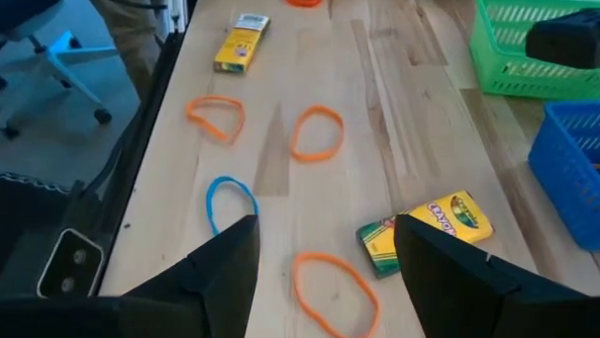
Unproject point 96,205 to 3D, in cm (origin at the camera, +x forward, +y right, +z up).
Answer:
(25.2, -15.7, -2.9)

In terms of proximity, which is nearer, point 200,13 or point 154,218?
point 154,218

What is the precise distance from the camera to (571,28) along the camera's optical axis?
0.178 meters

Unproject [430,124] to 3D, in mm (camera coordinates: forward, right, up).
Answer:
(321, 129, 43)

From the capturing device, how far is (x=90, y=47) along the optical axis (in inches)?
69.14

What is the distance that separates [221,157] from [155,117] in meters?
0.091

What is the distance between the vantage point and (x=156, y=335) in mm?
42

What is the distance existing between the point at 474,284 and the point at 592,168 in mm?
223

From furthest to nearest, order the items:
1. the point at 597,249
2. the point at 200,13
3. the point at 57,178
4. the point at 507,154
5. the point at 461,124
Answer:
the point at 57,178 > the point at 200,13 > the point at 461,124 > the point at 507,154 > the point at 597,249

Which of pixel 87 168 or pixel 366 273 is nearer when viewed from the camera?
pixel 366 273

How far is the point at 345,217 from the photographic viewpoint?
0.262 m

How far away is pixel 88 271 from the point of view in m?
0.217

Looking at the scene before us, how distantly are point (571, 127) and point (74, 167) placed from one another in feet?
5.086

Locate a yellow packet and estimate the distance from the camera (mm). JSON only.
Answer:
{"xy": [464, 218], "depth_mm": 246}

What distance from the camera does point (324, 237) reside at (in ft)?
0.826

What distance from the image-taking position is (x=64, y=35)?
1732 millimetres

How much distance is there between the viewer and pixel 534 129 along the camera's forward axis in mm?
316

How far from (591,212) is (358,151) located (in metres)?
0.174

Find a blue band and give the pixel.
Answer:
(231,202)
